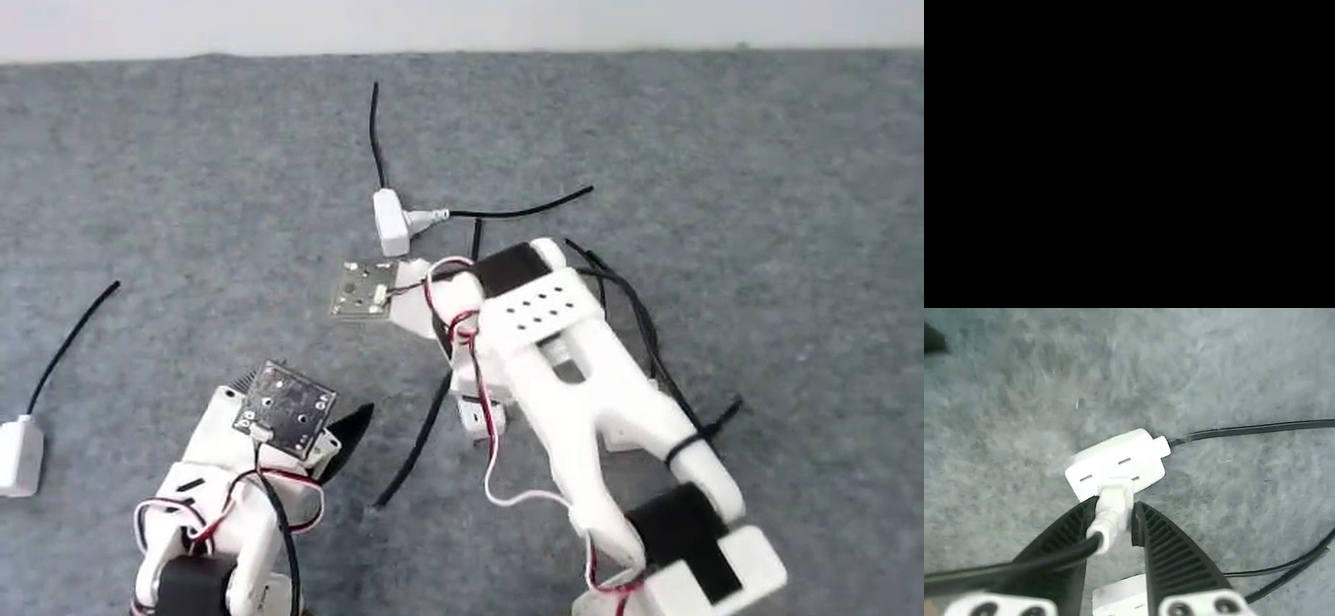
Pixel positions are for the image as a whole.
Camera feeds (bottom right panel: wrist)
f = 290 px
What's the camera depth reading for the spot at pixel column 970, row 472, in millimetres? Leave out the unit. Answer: 164
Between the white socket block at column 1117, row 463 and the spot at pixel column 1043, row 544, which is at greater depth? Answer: white socket block at column 1117, row 463
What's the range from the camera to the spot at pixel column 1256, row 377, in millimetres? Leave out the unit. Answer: 159
